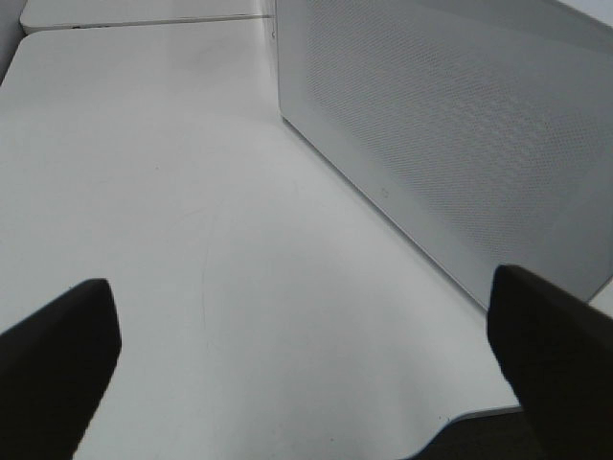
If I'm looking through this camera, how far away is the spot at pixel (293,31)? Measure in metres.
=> Looks like 0.446 m.
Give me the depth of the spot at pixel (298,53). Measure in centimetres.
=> Depth: 45.5 cm.
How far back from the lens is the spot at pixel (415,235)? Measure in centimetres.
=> That's 42.7 cm.
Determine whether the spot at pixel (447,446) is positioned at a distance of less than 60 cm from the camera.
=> yes
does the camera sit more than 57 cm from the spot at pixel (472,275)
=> no
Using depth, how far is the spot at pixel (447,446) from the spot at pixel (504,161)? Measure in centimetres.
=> Looks like 20.0 cm.
